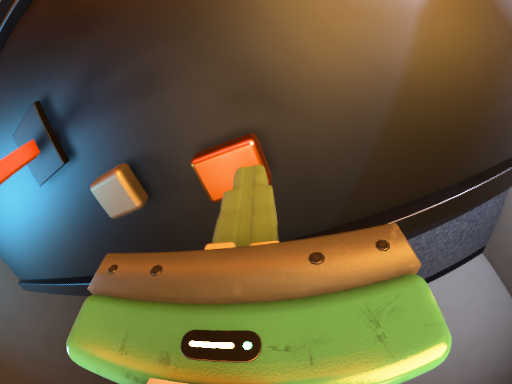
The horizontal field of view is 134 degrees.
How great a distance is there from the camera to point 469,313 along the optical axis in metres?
1.410

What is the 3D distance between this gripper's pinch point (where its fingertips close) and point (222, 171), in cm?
9.6

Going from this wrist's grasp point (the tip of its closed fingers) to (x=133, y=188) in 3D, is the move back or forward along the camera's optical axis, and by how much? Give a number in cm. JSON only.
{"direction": "forward", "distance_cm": 10.9}

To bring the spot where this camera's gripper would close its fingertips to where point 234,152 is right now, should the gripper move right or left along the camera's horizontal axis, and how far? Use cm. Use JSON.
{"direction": "left", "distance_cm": 2.0}

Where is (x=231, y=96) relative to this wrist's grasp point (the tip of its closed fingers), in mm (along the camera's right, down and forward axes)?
(-24, -95, 71)

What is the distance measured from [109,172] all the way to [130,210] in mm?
61

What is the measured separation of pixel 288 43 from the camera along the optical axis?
0.190 m

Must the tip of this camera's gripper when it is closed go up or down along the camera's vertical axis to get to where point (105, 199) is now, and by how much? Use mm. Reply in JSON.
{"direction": "down", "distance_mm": 20}

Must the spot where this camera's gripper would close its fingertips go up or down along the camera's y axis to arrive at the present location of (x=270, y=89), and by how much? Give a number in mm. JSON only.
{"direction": "up", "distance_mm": 102}

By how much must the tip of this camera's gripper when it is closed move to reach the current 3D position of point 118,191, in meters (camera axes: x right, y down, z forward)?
(-0.183, 0.009, 0.102)

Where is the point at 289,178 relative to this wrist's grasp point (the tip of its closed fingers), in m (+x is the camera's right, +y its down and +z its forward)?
(0.046, -0.008, 0.126)

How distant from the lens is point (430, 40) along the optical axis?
0.540 ft

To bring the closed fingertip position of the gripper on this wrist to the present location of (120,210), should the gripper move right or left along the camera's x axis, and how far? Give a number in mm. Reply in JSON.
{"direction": "left", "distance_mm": 192}

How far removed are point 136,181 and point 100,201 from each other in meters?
0.070

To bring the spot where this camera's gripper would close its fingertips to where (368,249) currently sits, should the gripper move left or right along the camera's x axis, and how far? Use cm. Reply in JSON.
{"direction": "right", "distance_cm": 3.5}

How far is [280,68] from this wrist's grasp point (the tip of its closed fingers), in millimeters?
136

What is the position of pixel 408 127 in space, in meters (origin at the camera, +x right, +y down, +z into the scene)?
(0.203, -0.086, 0.233)

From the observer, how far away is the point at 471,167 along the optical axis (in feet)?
0.843

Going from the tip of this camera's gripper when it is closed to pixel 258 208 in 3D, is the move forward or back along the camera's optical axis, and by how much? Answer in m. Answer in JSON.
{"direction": "back", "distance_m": 0.049}
